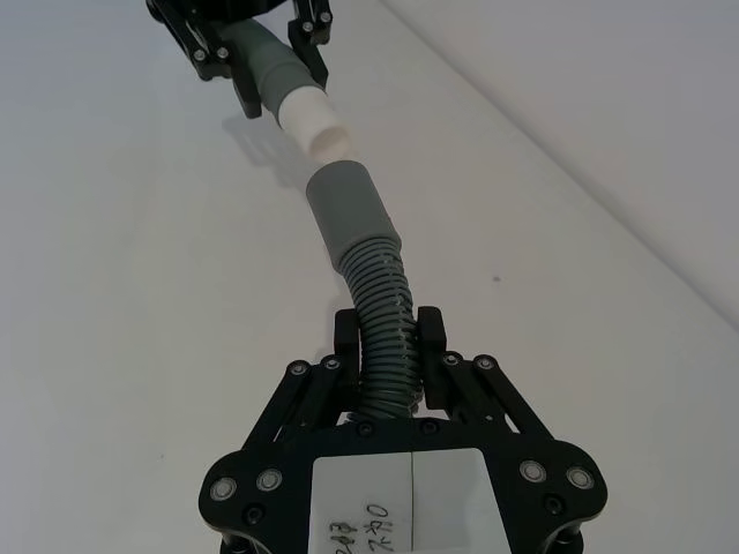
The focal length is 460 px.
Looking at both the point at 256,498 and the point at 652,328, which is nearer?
the point at 256,498

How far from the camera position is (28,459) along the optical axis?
0.742ft

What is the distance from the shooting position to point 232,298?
0.301 meters

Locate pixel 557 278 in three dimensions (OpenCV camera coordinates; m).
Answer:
(0.143, 0.001, 0.349)

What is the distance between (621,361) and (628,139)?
19.6 centimetres

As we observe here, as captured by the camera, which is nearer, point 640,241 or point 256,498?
point 256,498

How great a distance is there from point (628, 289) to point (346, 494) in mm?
332

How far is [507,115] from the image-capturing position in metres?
0.454

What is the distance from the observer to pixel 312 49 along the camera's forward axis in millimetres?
213

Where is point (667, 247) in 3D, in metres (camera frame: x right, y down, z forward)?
(0.251, -0.025, 0.381)

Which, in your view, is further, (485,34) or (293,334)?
(485,34)

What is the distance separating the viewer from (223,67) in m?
0.210

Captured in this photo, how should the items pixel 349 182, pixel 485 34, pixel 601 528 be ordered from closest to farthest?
pixel 349 182, pixel 601 528, pixel 485 34

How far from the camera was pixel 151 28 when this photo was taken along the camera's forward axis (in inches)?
17.65

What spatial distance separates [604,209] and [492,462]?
14.10 inches

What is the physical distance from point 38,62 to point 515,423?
0.495 meters

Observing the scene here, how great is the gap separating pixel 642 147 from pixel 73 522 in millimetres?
464

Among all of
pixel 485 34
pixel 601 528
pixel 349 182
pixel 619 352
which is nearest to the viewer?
pixel 349 182

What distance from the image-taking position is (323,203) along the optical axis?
17.8cm

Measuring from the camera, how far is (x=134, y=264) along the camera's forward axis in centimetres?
30.3

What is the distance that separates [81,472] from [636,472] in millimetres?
308

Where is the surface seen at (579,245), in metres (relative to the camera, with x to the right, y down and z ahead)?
(0.170, -0.026, 0.370)

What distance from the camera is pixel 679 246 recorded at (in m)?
0.375
